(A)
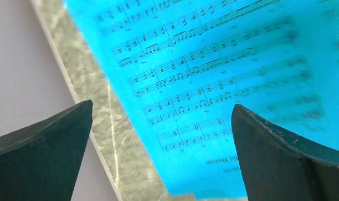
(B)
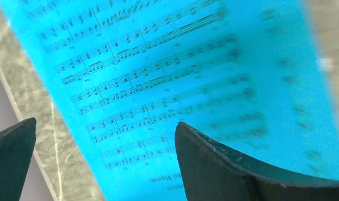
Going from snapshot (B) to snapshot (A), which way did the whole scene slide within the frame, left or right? right
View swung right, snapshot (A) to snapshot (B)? yes
